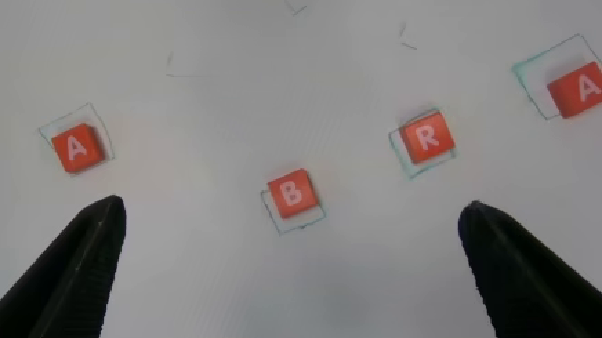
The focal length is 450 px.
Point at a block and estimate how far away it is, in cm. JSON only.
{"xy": [580, 88], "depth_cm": 32.2}
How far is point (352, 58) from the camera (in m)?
0.34
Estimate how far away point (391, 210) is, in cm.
34.6
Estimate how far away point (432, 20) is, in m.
0.34
